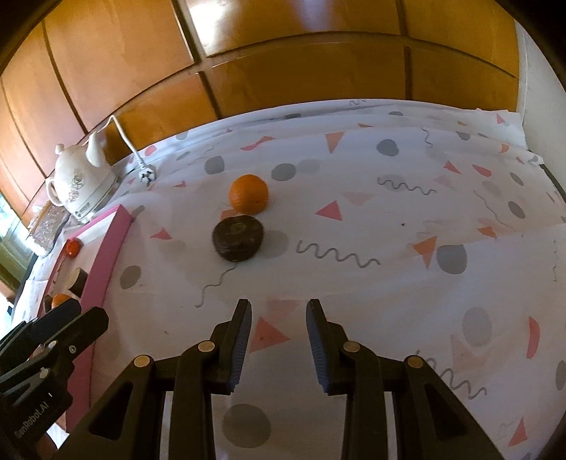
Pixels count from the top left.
Tell me how wide the dark round fruit @ (236, 238) is. Answer: 4.2 centimeters
Depth reading at the pink-rimmed tray @ (110, 225)? Answer: 21.6 centimeters
what's the real distance the pink-rimmed tray @ (110, 225) to the dark round fruit @ (236, 238) Answer: 18.6 centimeters
How far from the camera would you say the dark round fruit @ (236, 238) is? Answer: 17.0 centimeters
